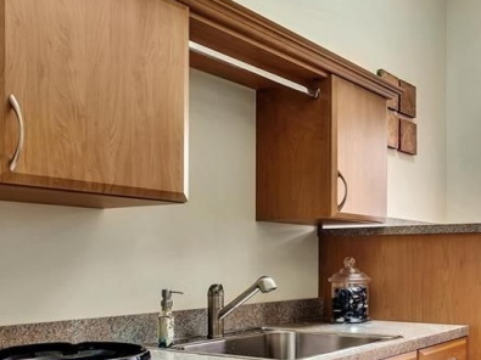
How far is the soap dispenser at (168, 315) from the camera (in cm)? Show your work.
Endpoints: (172, 289), (163, 347)
Physical size ≈ 18.8 cm
Size in pixels = √((172 − 163)² + (347 − 289)²) = 59 px
Focal length ≈ 640 px
Distance = focal length × physical size ÷ size in pixels = 640 × 18.8 ÷ 59 = 203.9 cm
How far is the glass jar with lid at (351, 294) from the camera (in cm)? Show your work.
Endpoints: (348, 256), (348, 323)
Physical size ≈ 28.9 cm
Size in pixels = 323 − 256 = 67 px
Distance = focal length × physical size ÷ size in pixels = 640 × 28.9 ÷ 67 = 276.1 cm
